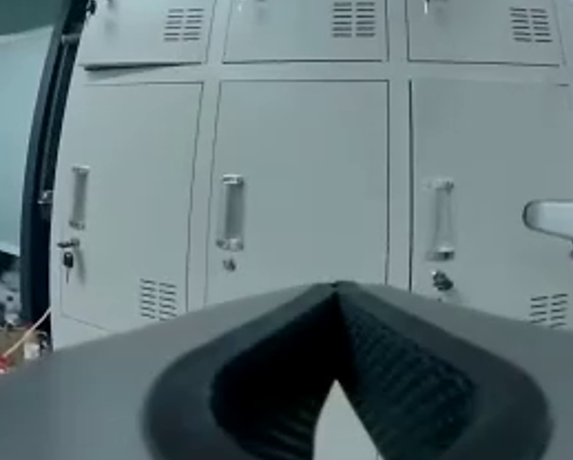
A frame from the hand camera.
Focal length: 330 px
Input: What depth does the camera see the spot at pixel [27, 47] at? No need to be exact.
Output: approximately 157 centimeters
Input: Could you estimate how far the spot at pixel [503, 54] is from the camera? No need to be exact.
Output: approximately 39 centimeters
Input: Which of the two, the spot at pixel [346, 253] or the spot at pixel [118, 206], is further from the camera?
Output: the spot at pixel [118, 206]
Input: Which sits further from the lens, the spot at pixel [102, 173] or the spot at pixel [366, 213]?
Output: the spot at pixel [102, 173]
Input: Depth estimate for the spot at pixel [534, 98], please. No need to be exact.
Output: approximately 39 centimeters
Input: Between the spot at pixel [366, 213] and the spot at pixel [346, 253], what's the distance? No need to be exact.
Output: approximately 6 centimeters
